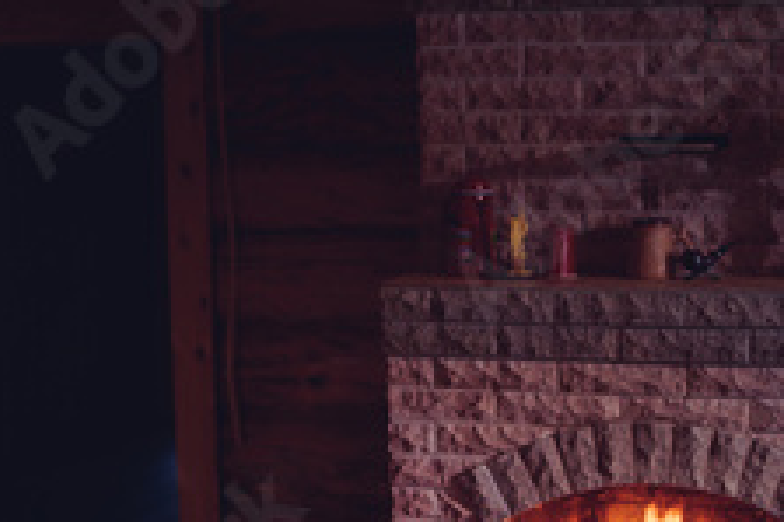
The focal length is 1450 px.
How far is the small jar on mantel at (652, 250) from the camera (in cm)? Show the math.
Opposite edges: (654, 217), (654, 282)
True span ≈ 15.6 cm
Apparent span = 282 − 217 = 65 px
Depth = focal length × true span / apparent span = 1450 × 15.6 / 65 = 348.0 cm
